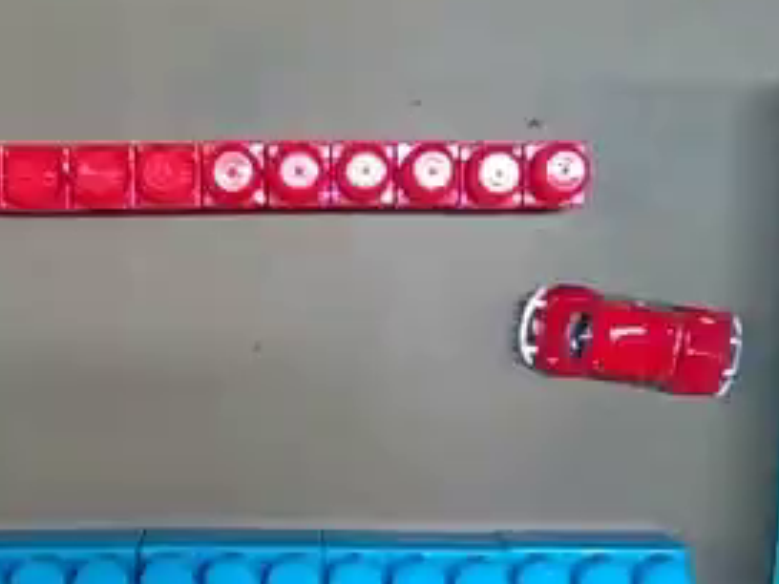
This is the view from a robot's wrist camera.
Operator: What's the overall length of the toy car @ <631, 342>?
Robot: 111 mm.
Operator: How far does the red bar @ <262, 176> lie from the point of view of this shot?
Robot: 528 mm.
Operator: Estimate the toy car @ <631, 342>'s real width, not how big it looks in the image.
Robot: 42 mm.
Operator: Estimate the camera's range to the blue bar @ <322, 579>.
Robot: 572 mm.
